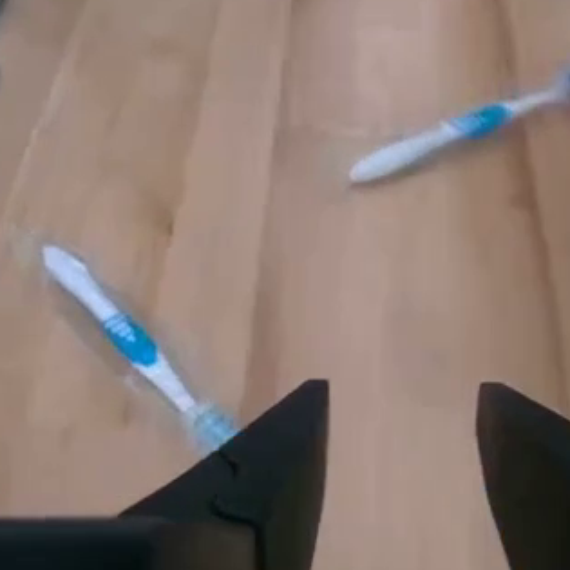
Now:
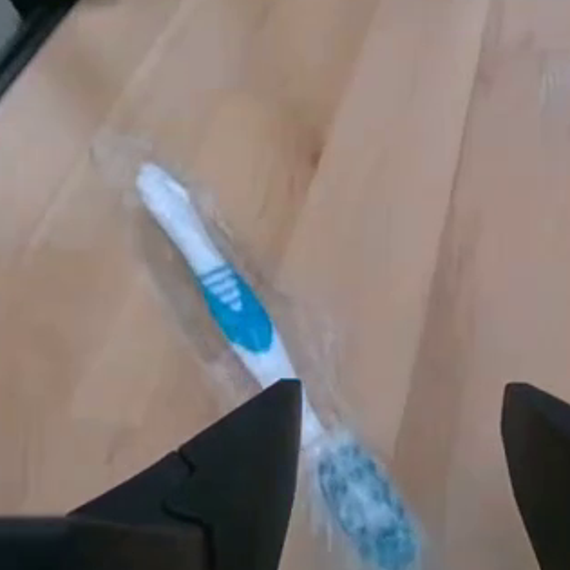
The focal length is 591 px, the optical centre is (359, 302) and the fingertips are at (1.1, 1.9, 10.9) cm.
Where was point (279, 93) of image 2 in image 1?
[135, 182]
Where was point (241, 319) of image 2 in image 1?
[135, 346]
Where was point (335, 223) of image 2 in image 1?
[188, 273]
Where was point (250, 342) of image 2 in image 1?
[143, 359]
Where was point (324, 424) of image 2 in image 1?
[195, 399]
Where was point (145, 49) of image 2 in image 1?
[22, 149]
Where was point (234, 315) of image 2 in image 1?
[130, 344]
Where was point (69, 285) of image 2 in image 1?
[8, 340]
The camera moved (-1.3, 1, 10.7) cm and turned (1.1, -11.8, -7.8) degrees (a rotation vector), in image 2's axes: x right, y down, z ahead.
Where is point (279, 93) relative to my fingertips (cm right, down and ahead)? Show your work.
Same point in image 1: (135, 182)
Lens distortion: small
Corrected for the turn = (135, 182) rotated by (-1.1, 11.8, 7.8) degrees = (282, 180)
Shift in y = 180 − 93 = 87 px
Pixels from centre = 180 − 302 = -122 px
Depth = (focal length × move down − pixels from centre × move ahead) ÷ shift = (591 × 1 − (-122) × 10.7) ÷ 87 = (591 − (-1305.4)) ÷ 87 = 1896.4 ÷ 87 = 21.8 cm
Right of the camera = (x − centre x) × depth ÷ focal length = (279 − 359) × 21.8 ÷ 591 = -3.0 cm
Down from the camera = (y − centre y) × depth ÷ focal length = (93 − 302) × 21.8 ÷ 591 = -7.7 cm
Offset = (right, down, depth) − fingertips = (-3.0, -7.7, 21.8) − (1.1, 1.9, 10.9) = (-4.1, -9.6, 10.9) cm
Between the fingers? no
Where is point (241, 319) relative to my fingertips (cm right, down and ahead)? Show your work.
Same point in image 1: (135, 346)
Lens distortion: small, but the shift is too small to rely on once the turn is undone
Depth ≈ 15.8 cm
Right of the camera = (x − centre x) × depth ÷ focal length = (241 − 359) × 15.8 ÷ 591 = -3.2 cm
Down from the camera = (y − centre y) × depth ÷ focal length = (319 − 302) × 15.8 ÷ 591 = 0.5 cm
Offset = (right, down, depth) − fingertips = (-3.2, 0.5, 15.8) − (1.1, 1.9, 10.9) = (-4.3, -1.4, 4.9) cm
Between the fingers? no
